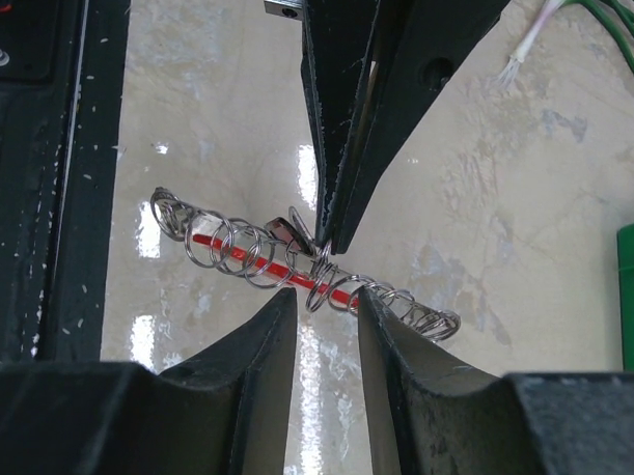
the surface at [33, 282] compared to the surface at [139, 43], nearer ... The surface at [33, 282]
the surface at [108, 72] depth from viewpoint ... 355 mm
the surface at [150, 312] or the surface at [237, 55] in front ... The surface at [150, 312]
